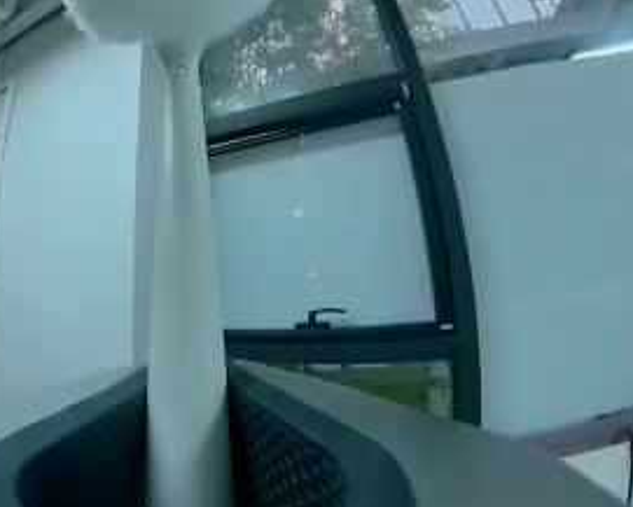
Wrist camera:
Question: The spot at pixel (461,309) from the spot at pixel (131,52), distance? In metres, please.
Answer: 2.01 m

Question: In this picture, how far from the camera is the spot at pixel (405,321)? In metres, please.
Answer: 1.55 m

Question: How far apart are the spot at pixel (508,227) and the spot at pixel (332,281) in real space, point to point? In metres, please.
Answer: 0.78 m

